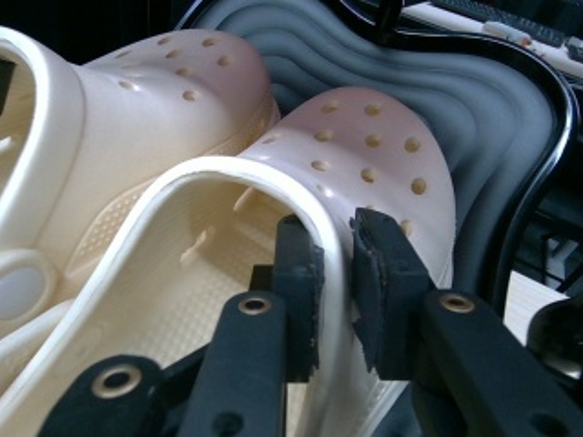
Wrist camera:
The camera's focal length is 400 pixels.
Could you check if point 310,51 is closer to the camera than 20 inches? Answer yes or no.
Yes.
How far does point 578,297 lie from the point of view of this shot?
Looks like 3.7 inches.
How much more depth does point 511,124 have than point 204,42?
Close to 2.0 inches.
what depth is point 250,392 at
I'd say 2.0 inches.
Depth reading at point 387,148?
Looks like 6.4 inches.
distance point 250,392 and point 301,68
approx 10.0 inches
